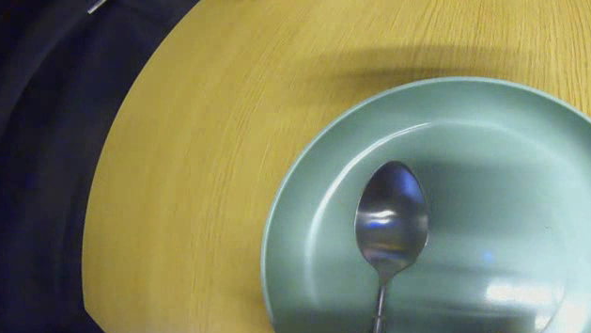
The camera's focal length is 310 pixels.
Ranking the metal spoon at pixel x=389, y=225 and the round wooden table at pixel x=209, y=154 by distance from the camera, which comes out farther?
the round wooden table
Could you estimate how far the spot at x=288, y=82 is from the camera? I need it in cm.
24.7 cm
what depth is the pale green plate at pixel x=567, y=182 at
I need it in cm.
11.2 cm
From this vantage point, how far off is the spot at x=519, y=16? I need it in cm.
17.3 cm
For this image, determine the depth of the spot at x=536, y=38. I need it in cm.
15.9 cm
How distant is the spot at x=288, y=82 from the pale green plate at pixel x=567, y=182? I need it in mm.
214 mm
